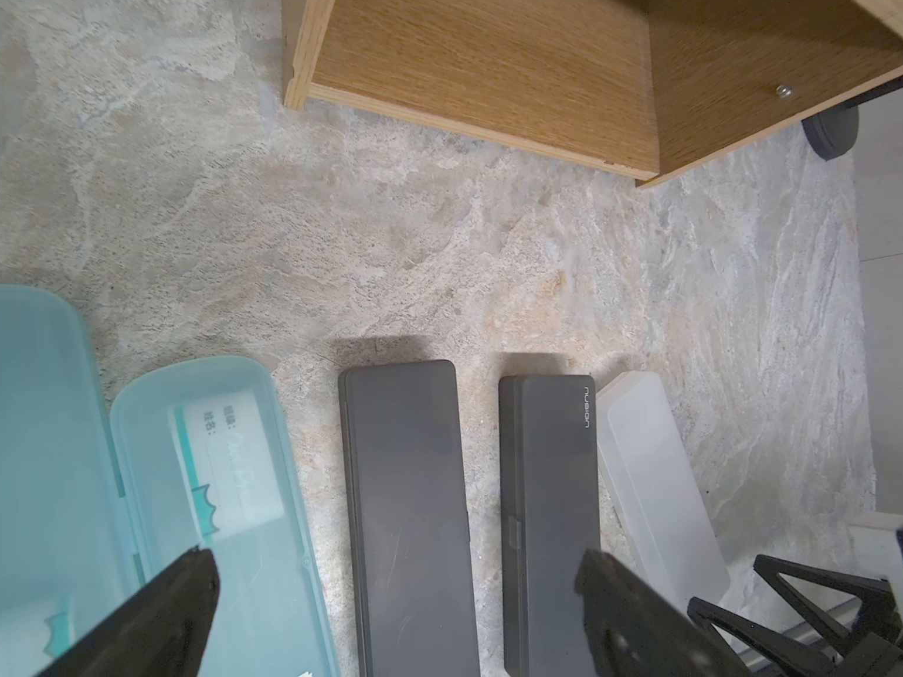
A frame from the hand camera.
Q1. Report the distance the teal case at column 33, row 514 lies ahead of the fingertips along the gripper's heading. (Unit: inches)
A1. 2.0

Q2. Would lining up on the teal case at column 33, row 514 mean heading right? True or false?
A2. false

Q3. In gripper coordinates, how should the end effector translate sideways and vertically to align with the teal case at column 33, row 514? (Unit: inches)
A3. 5.9 left, then 1.7 down

